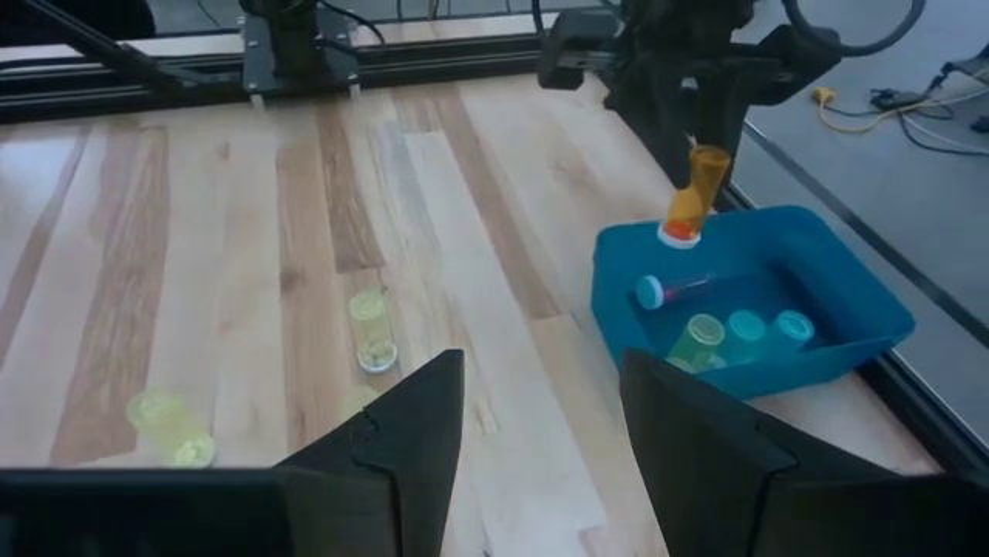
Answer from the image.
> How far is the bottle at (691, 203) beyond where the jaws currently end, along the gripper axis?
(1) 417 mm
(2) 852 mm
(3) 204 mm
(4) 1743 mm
3
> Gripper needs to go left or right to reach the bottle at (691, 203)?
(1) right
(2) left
1
